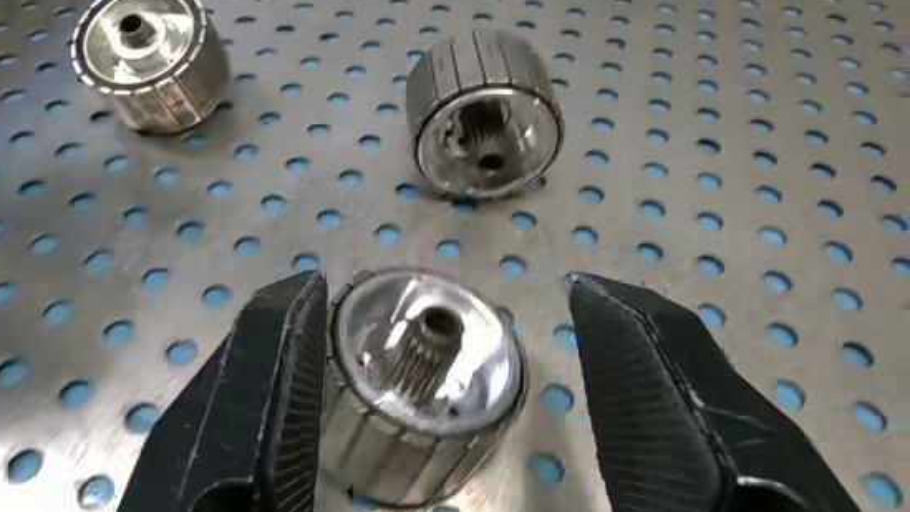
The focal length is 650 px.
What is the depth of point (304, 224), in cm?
15.6
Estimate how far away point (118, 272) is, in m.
0.145
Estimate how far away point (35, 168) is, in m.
0.168
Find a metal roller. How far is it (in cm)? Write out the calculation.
Location: (145, 43)
Edge pixels: (111, 98), (203, 7)
Size in pixels = sqrt((203 - 111)^2 + (98 - 7)^2) = 129 px
True size ≈ 3.3 cm
Depth = focal length * true size / size in pixels = 650 * 3.3 / 129 = 16.6 cm
